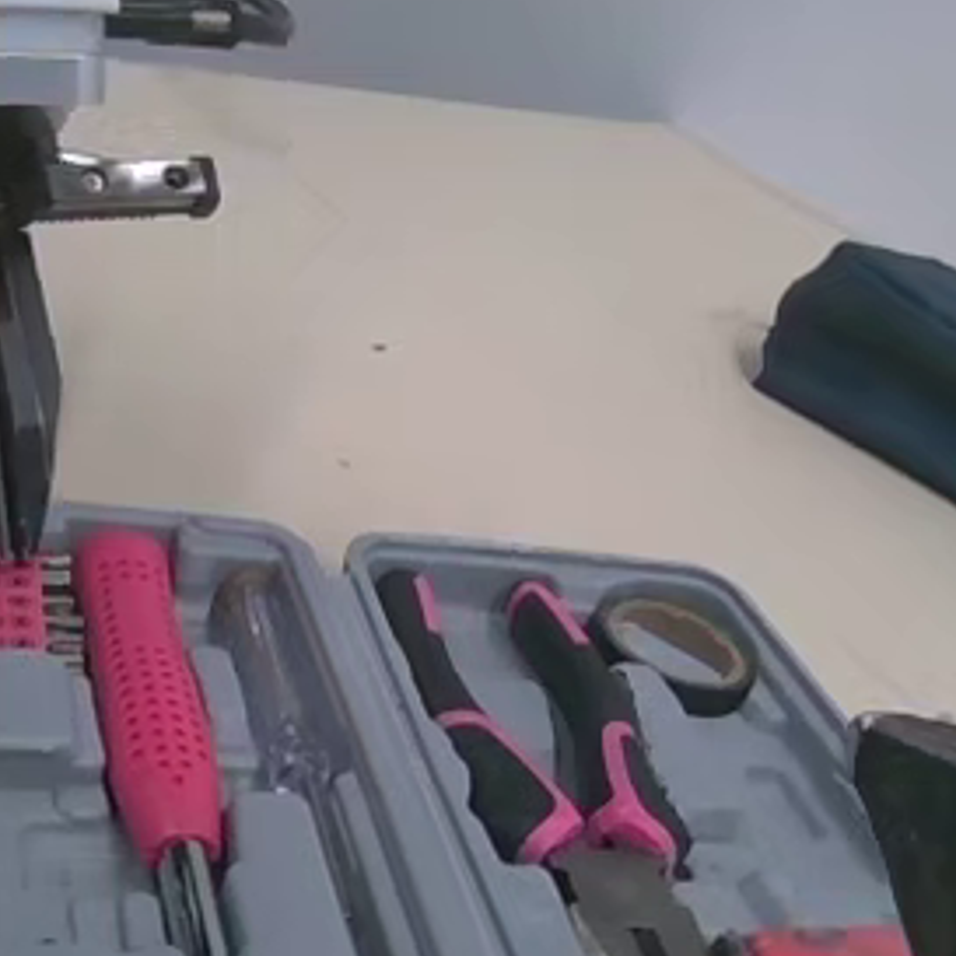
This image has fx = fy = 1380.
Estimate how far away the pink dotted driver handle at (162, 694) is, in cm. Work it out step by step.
Real span ≈ 2.1 cm
Edges: (98, 706), (198, 688)
Span in the image = sqrt((198 - 98)^2 + (706 - 688)^2) = 102 px
Distance = focal length * real span / span in the image = 1380 * 2.1 / 102 = 28.4 cm
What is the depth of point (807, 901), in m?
0.284
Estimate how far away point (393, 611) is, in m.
0.330
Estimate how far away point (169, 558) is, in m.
0.327
